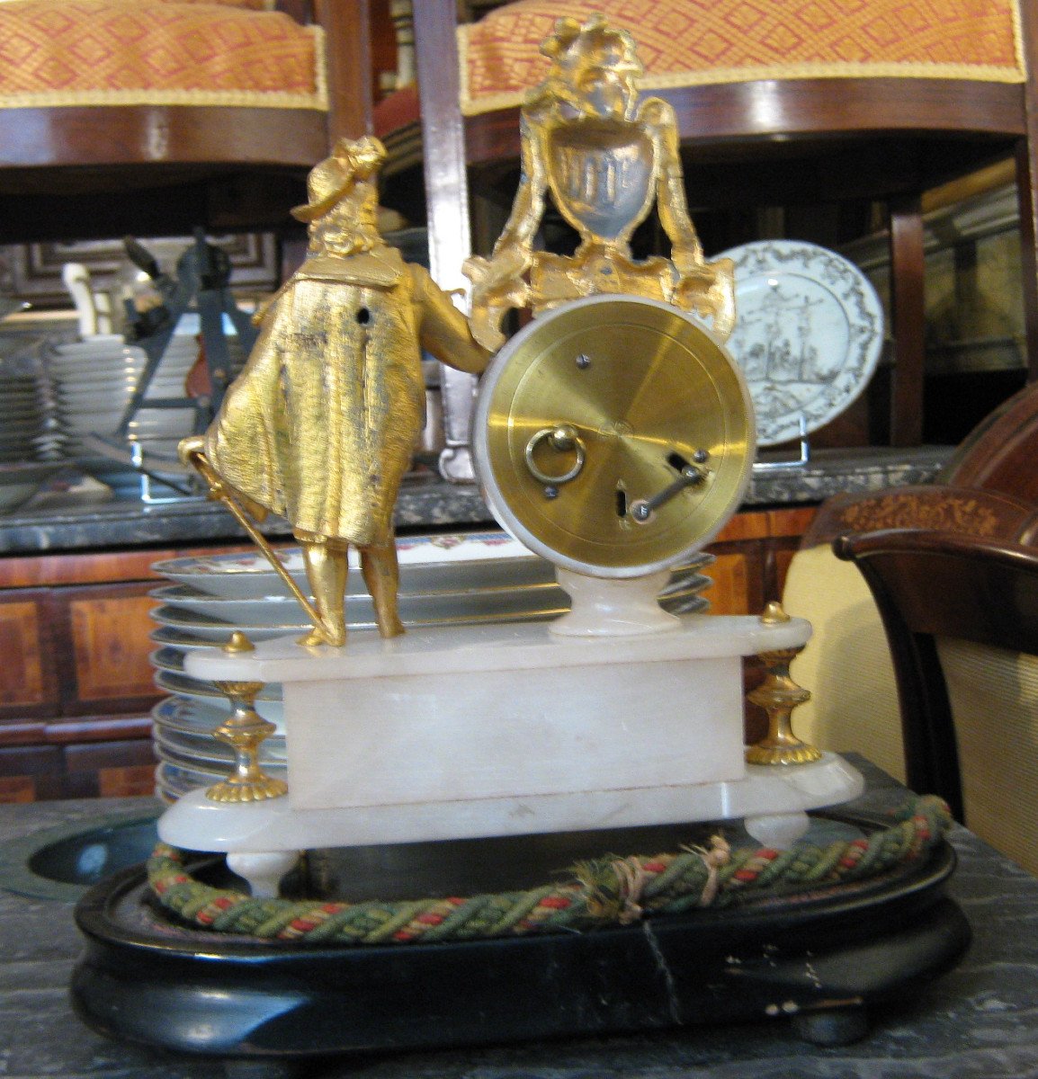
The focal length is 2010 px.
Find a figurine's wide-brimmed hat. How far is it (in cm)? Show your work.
Location: (339, 174)
Edges: (296, 218), (378, 139)
Apparent size = sqrt((378 - 296)**2 + (218 - 139)**2) = 114 px
Physical size ~ 4.3 cm
Distance from the camera = focal length * physical size / apparent size = 2010 * 4.3 / 114 = 75.8 cm
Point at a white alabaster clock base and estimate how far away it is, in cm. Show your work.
Location: (509, 740)
Edges: (164, 815), (849, 767)
Apparent size = sqrt((849 - 164)**2 + (815 - 767)**2) = 687 px
Physical size ~ 25.6 cm
Distance from the camera = focal length * physical size / apparent size = 2010 * 25.6 / 687 = 74.9 cm
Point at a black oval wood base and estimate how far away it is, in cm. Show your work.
Location: (512, 975)
Edges: (77, 994), (965, 942)
Apparent size = sqrt((965 - 77)**2 + (994 - 942)**2) = 890 px
Physical size ~ 30.6 cm
Distance from the camera = focal length * physical size / apparent size = 2010 * 30.6 / 890 = 69.1 cm
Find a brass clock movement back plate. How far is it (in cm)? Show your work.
Location: (612, 436)
Edges: (477, 414), (751, 455)
Apparent size = sqrt((751 - 477)**2 + (455 - 414)**2) = 277 px
Physical size ~ 10.8 cm
Distance from the camera = focal length * physical size / apparent size = 2010 * 10.8 / 277 = 78.4 cm
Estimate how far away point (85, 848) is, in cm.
95.0
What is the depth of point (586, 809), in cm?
75.0
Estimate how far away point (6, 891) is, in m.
0.86
